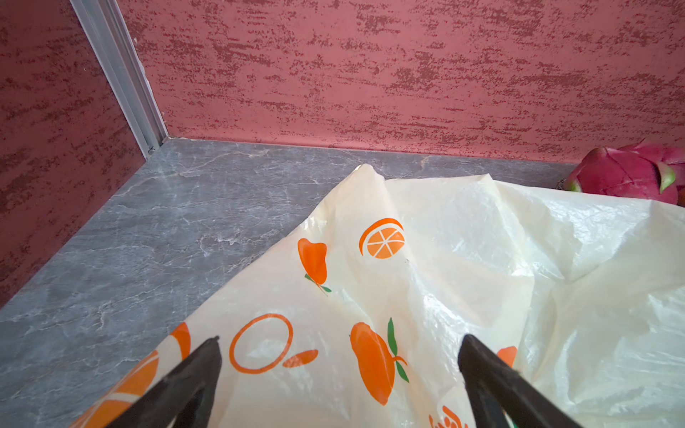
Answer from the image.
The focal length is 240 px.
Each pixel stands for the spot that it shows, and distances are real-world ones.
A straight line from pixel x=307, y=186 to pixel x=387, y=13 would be 0.246 m long.
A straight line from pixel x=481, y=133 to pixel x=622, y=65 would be 0.209 m long.
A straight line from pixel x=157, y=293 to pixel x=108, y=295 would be 0.039 m long.
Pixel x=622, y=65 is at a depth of 0.374 m.
